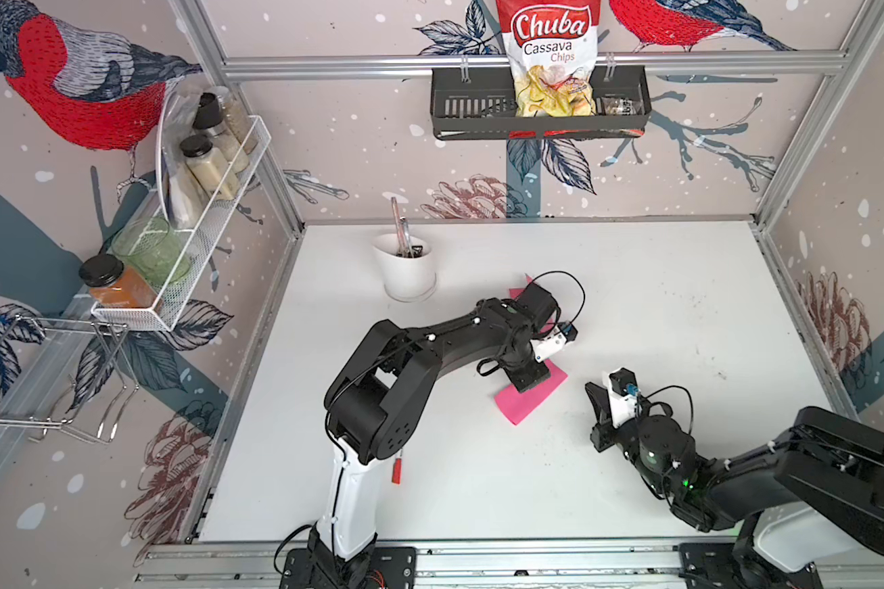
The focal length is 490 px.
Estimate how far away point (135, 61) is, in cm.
76.9
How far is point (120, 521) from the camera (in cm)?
73.5
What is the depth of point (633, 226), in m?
1.228
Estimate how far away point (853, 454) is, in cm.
51.2
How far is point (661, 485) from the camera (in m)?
0.694
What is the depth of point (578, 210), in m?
1.262
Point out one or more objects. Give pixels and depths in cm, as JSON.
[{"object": "orange spice jar", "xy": [110, 284], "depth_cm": 60.4}, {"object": "beige spice bottle black cap", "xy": [199, 151], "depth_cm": 76.1}, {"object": "black wire basket", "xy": [463, 99], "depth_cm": 96.4}, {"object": "chrome wire hook rack", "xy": [46, 375], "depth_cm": 56.9}, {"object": "pink pen in cup", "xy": [401, 230], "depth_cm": 105.8}, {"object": "aluminium mounting rail", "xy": [168, 579], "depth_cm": 75.8}]
